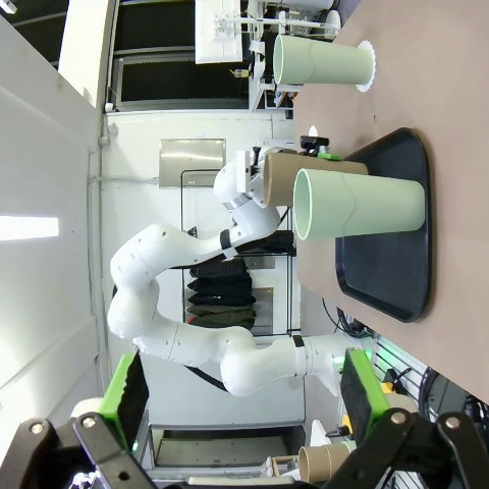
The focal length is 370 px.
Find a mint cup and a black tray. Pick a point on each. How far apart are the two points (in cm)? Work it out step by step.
Mint cup: at (337, 204), depth ~ 39.8 cm
Black tray: at (382, 269), depth ~ 55.2 cm
Gap across the image ~ 14.3 cm
Depth gap = 55.2 - 39.8 = 15.4 cm
Distance = sqrt(gap across the image**2 + depth gap**2) = sqrt(14.3**2 + 15.4**2) = 21.0 cm
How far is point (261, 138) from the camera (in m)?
4.450
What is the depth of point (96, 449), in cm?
8.1
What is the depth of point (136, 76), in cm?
437.2
